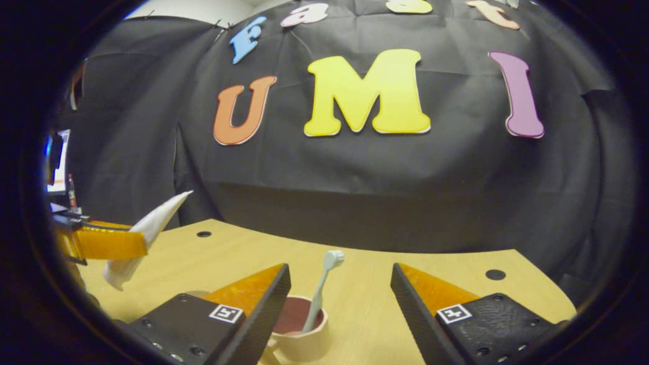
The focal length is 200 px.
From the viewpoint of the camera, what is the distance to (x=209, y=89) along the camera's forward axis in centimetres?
74.6

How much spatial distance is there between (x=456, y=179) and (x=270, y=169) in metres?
0.516

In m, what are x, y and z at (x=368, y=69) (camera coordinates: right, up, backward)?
(0.120, 0.374, -0.484)

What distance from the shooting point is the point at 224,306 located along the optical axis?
70 mm

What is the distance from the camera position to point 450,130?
0.391 metres

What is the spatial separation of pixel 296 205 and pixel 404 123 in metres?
0.380

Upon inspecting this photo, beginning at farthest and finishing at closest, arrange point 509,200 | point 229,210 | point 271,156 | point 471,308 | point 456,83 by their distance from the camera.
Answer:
1. point 229,210
2. point 271,156
3. point 456,83
4. point 509,200
5. point 471,308

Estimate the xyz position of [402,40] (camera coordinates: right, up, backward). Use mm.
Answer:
(233, 512, -431)

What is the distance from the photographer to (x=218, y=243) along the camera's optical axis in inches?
19.49

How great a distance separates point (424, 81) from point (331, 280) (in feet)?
1.937

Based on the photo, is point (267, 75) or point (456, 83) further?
point (267, 75)

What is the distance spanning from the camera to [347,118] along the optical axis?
0.510 metres

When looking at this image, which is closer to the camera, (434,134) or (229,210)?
(434,134)

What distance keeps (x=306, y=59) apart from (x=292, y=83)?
0.120 m

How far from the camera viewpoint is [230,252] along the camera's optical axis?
450mm

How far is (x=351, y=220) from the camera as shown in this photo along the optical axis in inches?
19.73

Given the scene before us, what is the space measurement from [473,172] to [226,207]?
796mm

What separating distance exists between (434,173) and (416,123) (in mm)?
146

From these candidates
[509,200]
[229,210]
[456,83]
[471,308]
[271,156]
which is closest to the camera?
[471,308]

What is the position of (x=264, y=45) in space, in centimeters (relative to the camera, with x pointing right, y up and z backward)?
(-28.5, 68.8, -65.3)

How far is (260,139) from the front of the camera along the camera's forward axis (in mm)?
620

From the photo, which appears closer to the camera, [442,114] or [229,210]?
[442,114]

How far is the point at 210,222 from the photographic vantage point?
0.669 meters
